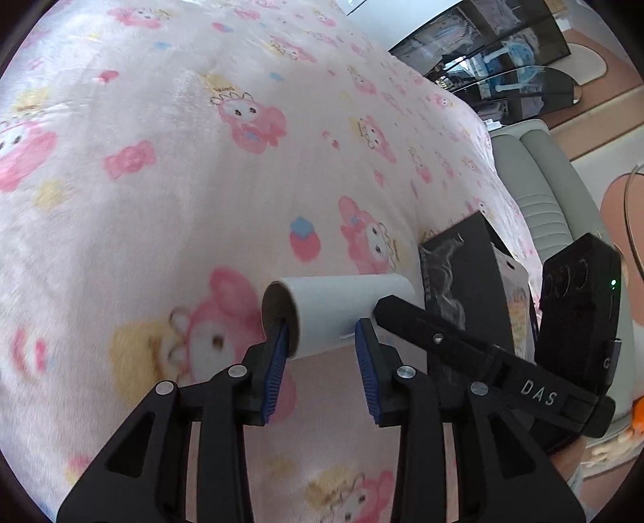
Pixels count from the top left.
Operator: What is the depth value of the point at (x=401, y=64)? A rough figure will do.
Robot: 775 mm
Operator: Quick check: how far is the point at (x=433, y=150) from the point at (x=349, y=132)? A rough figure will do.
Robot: 377 mm
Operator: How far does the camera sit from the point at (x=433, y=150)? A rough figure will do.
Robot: 537 mm
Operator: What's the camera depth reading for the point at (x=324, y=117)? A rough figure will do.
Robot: 256 mm
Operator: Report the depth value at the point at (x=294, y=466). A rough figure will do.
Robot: 111 mm
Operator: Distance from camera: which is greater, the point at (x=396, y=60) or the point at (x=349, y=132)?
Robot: the point at (x=396, y=60)
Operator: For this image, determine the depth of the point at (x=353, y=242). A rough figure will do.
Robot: 210 mm
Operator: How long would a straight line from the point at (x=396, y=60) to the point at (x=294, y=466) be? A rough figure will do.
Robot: 1240 mm
